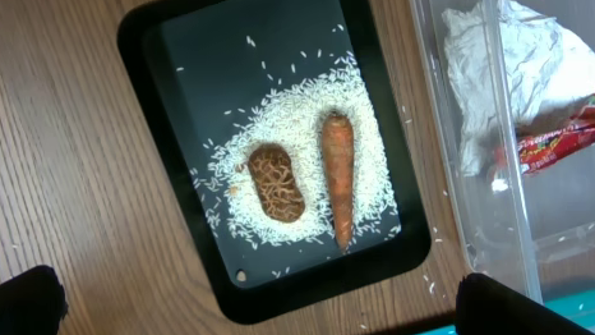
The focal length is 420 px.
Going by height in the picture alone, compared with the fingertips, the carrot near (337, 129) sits higher.
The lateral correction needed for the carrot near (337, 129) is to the right.
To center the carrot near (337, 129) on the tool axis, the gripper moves 6 centimeters to the right and 7 centimeters down.
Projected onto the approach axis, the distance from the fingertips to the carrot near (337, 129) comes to 23 centimeters.
